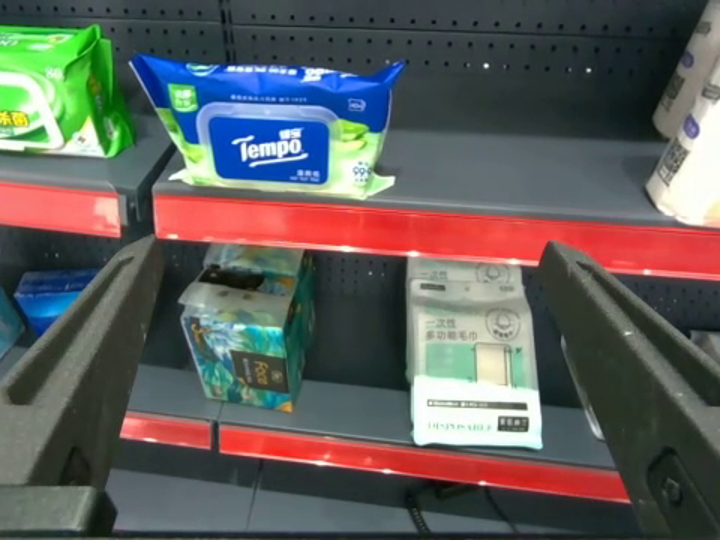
How much distance separates the camera from point <374, 47>? Measure in cm. No need to be exact. Leave out the unit. 62
Say the depth of point <170, 372>. Measure in cm. No need to be exact. Leave out the unit. 73
Determine the distance from point <299, 507> to point <170, 372>. Measure in cm. No need to be exact. Leave out the unit. 40
What's the distance from my viewpoint to point <318, 98>? Measure in cm. No need to be exact. Leave out the unit. 37
Which one is more distant from the lens: point <299, 507> or point <5, 105>? point <299, 507>
Find the difference in distance from the camera, point <465, 464> versus point <3, 155>. Measure in cm. No need to be exact. Leave out the unit. 22
Say how far point <3, 155> is from point <5, 105>. Measure in cm. No need to be exact. Leave out the unit. 6
